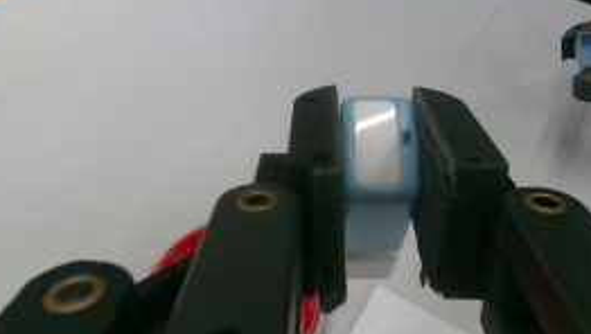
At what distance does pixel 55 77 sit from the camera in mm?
310

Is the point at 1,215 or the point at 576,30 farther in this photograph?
the point at 576,30

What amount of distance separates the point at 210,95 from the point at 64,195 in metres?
0.101

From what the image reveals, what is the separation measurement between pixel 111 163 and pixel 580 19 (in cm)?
38.8

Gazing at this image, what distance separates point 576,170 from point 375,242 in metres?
0.240

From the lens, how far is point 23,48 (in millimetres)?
325

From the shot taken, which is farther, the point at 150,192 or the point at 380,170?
the point at 150,192

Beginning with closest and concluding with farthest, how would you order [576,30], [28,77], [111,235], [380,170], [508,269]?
[508,269], [380,170], [111,235], [576,30], [28,77]

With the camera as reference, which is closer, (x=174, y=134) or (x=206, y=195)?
(x=206, y=195)

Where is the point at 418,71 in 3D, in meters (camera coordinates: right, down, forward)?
(0.088, -0.068, 0.342)

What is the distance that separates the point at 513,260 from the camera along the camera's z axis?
0.235ft

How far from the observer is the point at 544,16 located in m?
0.399

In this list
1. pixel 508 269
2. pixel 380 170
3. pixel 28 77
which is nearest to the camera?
pixel 508 269

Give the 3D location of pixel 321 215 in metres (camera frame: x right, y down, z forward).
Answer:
(0.005, 0.009, 0.086)

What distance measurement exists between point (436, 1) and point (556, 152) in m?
0.169

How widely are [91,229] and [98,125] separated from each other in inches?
2.71

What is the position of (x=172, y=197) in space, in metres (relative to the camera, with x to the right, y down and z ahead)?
(-0.063, 0.016, 0.262)

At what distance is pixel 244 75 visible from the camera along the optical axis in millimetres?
325

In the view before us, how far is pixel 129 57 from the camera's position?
1.073 feet

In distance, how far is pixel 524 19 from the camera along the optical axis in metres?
0.393

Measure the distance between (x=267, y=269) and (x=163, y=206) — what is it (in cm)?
20.5

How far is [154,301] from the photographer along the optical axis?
7.4 cm

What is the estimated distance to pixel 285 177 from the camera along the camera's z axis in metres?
0.094
